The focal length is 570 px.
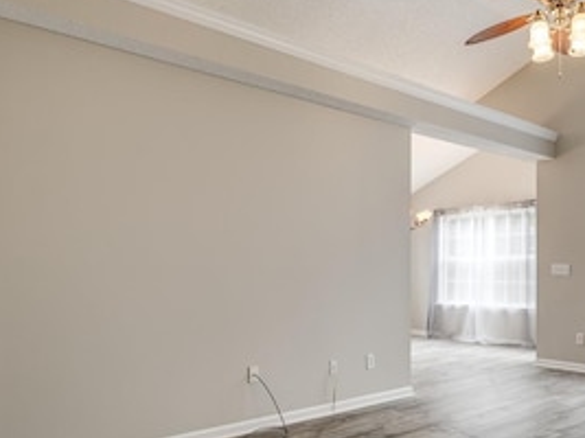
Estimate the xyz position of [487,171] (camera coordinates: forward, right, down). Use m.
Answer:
(8.23, 2.94, -0.69)

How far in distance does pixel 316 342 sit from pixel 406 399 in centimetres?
105

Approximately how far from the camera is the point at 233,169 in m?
4.00

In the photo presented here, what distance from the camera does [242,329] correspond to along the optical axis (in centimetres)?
393

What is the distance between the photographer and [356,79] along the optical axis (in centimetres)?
440

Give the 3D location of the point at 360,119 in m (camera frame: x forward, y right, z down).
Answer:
(4.67, 0.58, -0.78)

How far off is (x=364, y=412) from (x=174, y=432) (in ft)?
4.77

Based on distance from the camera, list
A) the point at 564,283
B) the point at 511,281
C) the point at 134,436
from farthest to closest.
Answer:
1. the point at 511,281
2. the point at 564,283
3. the point at 134,436

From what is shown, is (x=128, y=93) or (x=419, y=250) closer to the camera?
(x=128, y=93)

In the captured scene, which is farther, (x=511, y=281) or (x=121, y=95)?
(x=511, y=281)

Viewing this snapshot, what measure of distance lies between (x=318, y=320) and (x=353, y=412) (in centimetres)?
77

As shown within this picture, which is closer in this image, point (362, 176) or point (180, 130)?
point (180, 130)

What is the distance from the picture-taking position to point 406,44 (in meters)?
5.51

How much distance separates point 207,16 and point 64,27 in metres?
0.77

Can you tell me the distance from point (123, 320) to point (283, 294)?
3.63ft

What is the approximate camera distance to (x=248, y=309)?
13.0 ft

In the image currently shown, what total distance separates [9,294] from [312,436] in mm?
1930

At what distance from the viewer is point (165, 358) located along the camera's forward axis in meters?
3.63

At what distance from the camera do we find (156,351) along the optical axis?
11.8ft

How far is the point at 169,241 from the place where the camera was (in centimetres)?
371

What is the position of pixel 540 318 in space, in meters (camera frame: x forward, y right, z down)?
(6.06, 2.84, 1.14)

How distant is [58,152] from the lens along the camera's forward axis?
3.42m

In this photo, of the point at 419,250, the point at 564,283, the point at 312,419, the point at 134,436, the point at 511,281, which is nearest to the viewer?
the point at 134,436
